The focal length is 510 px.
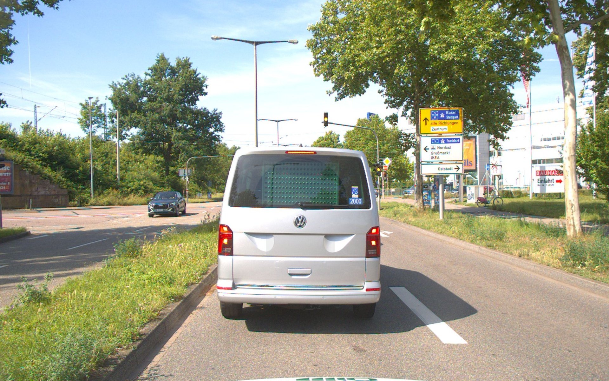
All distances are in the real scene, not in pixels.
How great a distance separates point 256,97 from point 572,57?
21.7m

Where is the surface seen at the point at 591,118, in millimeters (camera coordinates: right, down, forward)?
(12704, -2951, 23081)

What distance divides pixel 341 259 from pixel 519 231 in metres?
12.7

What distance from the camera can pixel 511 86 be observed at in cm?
2550

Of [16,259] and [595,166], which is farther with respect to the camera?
[595,166]

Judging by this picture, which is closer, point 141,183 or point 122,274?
point 122,274

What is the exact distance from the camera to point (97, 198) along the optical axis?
51526mm

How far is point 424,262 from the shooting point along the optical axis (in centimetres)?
1085

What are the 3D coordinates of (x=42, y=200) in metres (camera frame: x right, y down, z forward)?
(-24.66, 1.14, 47.40)

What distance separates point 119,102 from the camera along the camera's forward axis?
75.5 metres

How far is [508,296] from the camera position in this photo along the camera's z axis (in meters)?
7.54

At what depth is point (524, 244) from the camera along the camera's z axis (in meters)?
12.5

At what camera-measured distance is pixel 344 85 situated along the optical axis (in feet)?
81.0

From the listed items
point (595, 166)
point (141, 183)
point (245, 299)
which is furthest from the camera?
point (141, 183)

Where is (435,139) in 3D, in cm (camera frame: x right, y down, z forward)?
(576, -208, 2344)

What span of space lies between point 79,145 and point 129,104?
882 inches

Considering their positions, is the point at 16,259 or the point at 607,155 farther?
the point at 607,155

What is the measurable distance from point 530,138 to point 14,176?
43824 mm

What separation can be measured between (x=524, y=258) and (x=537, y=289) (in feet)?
8.12

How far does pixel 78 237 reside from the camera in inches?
725

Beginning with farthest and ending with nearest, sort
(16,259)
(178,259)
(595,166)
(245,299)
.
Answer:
(595,166) > (16,259) > (178,259) > (245,299)

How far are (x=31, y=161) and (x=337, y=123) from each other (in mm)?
33425

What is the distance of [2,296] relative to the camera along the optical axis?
776 cm
